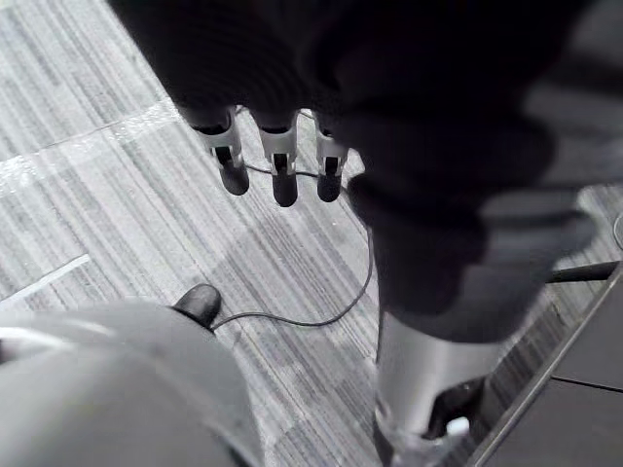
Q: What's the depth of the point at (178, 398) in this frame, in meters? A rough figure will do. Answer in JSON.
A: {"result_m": 0.15}
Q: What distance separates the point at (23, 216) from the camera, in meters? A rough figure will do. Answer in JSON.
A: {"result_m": 0.51}
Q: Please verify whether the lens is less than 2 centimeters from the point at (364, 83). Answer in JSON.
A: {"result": false}
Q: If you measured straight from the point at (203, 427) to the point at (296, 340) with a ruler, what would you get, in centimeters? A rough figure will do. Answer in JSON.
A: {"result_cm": 46}
